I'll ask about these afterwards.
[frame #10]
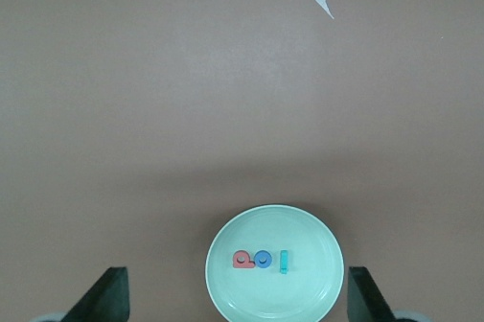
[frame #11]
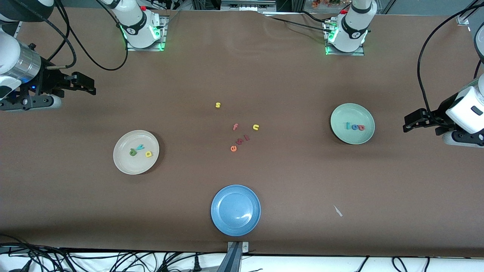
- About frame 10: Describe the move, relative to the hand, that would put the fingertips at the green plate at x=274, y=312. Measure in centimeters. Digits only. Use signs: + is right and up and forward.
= [+2.7, -23.7, +36.8]
